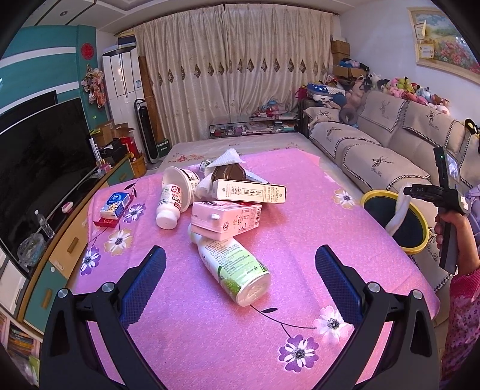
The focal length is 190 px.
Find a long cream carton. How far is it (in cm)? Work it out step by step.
Position in the image: (225, 190)
Edges: (248, 201), (249, 181)
Size in the image = √((249 - 248)² + (201 - 181)²) = 20 px
Physical size ≈ 3.1 cm
Distance from the camera = focal length · physical size / size in the image = 190 · 3.1 / 20 = 29.4 cm
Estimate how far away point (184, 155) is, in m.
2.046
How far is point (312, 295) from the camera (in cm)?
20.2
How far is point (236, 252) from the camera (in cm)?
21.2
